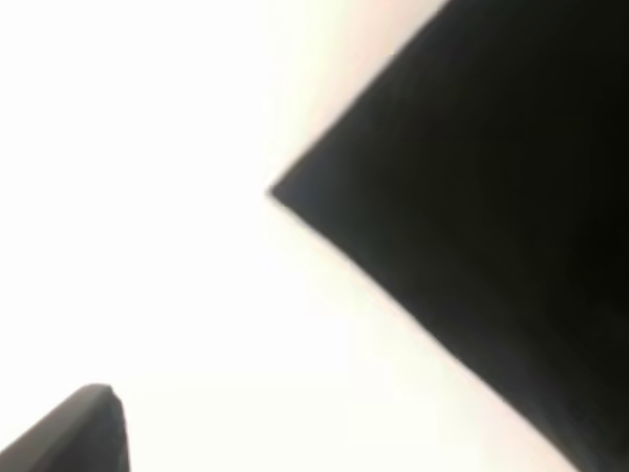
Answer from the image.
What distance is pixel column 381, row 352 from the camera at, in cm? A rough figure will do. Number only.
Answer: 21
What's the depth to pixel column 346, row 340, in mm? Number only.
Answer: 207
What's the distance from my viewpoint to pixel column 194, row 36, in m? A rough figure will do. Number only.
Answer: 0.18
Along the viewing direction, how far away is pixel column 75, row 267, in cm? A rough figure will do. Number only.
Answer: 21
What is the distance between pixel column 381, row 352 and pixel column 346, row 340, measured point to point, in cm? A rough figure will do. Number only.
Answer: 1
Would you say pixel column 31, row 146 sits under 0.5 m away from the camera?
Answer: yep
